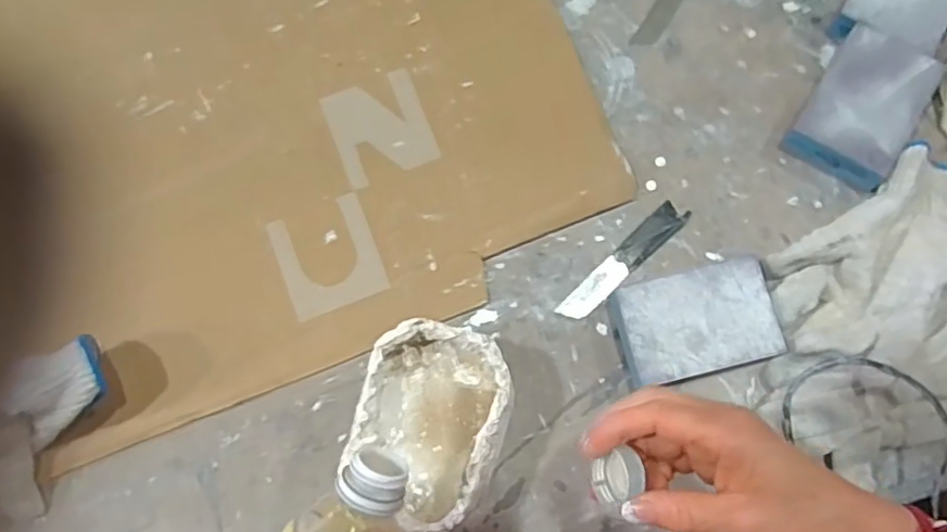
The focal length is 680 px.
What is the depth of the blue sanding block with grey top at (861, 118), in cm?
48.1
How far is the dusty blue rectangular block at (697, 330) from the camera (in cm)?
45.5
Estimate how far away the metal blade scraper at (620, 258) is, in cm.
47.4
